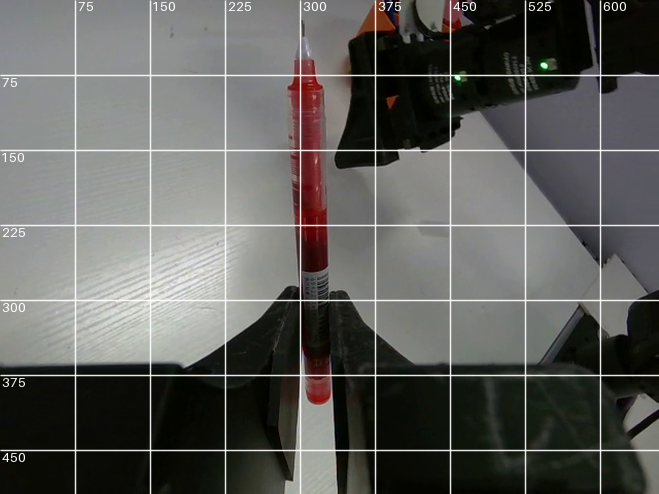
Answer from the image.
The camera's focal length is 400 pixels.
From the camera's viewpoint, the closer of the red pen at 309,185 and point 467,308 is the red pen at 309,185.
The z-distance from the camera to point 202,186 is 347mm.
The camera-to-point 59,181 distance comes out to 290mm.
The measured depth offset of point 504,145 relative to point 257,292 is 340mm.
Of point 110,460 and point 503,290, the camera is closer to point 110,460.
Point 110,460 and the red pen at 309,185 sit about 87mm from each other.
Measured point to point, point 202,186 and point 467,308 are 298mm apart.
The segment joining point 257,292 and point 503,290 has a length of 306mm.
